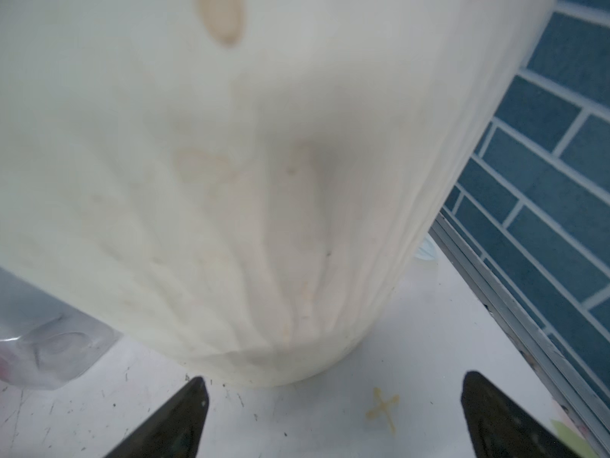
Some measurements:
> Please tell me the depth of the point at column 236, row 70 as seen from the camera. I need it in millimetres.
42 mm
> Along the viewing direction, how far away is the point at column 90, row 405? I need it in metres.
0.184 m
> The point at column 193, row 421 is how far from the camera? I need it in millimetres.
85 mm
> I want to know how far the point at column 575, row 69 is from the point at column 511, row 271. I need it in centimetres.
18.1 cm
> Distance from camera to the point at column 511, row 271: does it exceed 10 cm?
yes
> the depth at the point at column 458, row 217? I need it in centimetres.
31.9 cm
